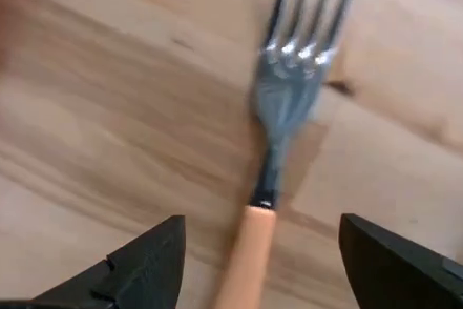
TCP advance needed to reach the silver tines at (296,43) (centimeters): 2.5
the silver tines at (296,43) in-plane fingertip correction (centimeters; use signs: + is right and down): +1.0, -5.5
